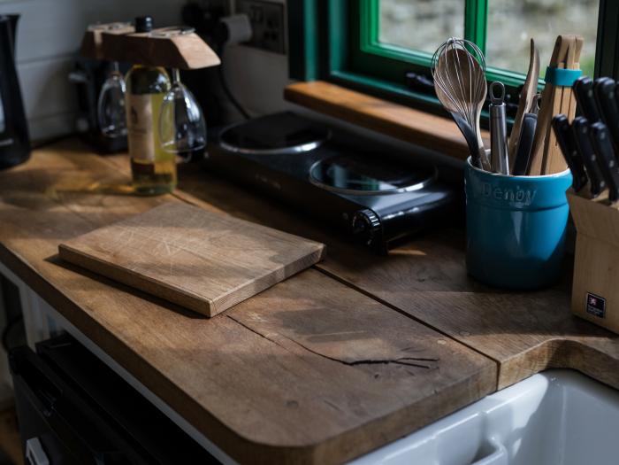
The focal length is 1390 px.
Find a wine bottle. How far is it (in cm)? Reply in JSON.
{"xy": [148, 126], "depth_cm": 227.5}
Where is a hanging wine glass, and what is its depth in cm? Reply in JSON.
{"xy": [180, 112], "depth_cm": 219.6}
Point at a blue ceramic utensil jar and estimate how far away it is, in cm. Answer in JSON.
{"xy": [515, 228], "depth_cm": 189.3}
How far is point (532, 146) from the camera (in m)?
1.872
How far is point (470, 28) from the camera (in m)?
2.230
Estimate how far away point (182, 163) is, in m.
2.466
